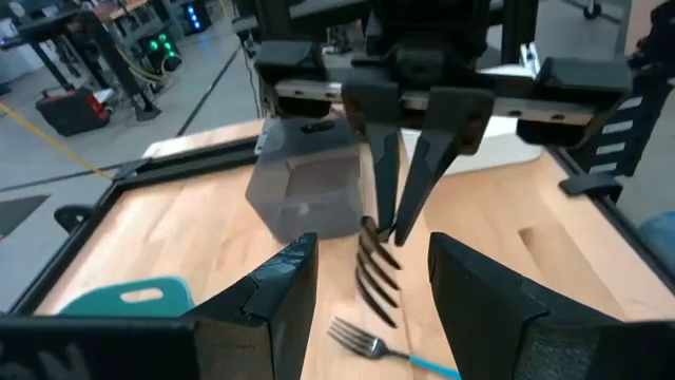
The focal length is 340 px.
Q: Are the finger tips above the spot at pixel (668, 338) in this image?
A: yes
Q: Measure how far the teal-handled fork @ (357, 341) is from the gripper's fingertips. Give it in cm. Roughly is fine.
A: 25 cm
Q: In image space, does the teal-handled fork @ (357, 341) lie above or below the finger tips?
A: below
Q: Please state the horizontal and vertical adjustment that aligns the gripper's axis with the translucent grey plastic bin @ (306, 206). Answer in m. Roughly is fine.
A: left by 0.05 m; down by 0.09 m
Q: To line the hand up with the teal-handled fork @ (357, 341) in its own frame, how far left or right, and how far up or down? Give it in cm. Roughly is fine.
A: right by 1 cm; down by 19 cm
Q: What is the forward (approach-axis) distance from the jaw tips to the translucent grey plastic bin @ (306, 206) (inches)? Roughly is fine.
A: 11 in
